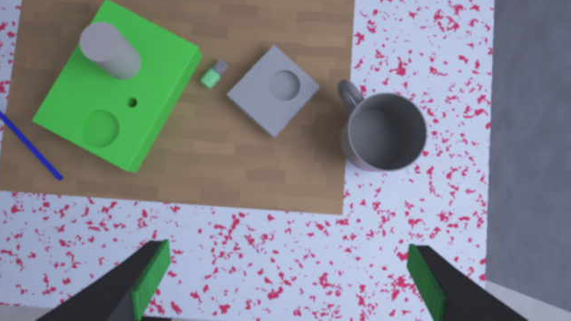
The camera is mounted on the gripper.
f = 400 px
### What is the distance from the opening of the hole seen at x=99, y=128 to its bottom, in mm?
5

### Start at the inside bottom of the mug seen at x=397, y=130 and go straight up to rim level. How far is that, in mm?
55

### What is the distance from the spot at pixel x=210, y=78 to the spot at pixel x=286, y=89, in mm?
83

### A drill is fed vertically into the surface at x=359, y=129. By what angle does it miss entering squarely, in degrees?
0

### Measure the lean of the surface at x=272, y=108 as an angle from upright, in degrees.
90

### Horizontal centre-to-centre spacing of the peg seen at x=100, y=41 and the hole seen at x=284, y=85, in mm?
169

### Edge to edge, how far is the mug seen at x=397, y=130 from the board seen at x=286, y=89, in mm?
19

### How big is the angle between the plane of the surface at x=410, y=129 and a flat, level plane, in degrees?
86

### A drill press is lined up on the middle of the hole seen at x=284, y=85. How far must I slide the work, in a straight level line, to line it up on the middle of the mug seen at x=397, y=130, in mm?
113

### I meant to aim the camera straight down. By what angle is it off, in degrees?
6

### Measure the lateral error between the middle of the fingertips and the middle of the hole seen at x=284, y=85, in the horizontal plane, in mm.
138

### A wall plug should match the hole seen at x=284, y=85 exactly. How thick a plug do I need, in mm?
34

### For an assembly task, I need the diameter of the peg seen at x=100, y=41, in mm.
37

